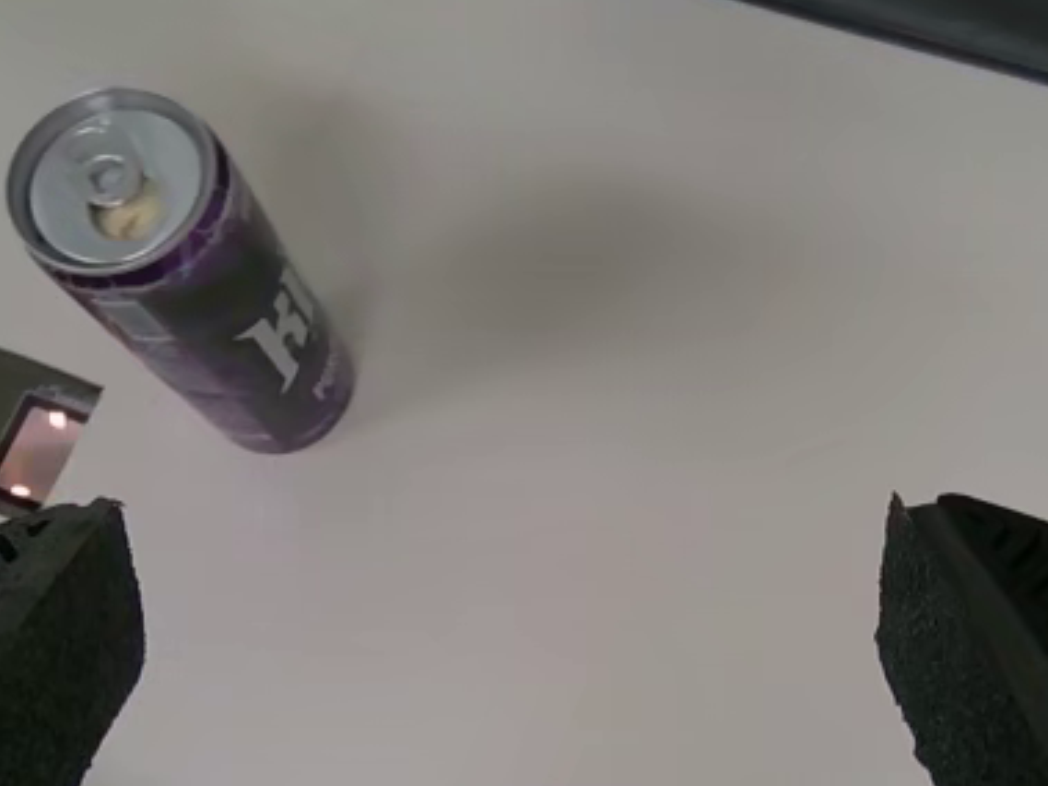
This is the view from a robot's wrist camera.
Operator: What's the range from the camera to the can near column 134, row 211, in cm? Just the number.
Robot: 27.5
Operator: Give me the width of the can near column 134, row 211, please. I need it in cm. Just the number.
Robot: 5.1
